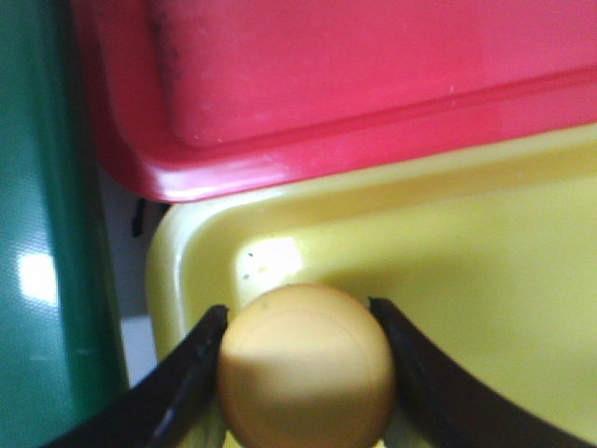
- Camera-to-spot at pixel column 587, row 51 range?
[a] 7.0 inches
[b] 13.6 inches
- a
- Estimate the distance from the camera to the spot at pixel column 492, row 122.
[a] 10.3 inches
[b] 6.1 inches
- b
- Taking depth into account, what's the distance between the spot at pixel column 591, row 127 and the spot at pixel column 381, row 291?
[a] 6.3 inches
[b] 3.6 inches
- b
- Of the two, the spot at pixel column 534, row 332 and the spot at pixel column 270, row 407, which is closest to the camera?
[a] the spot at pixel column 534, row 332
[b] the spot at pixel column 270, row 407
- b
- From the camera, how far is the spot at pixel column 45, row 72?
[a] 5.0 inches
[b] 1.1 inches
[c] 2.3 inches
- a
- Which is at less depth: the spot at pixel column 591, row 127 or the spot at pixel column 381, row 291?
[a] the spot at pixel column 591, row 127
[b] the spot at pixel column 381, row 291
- a
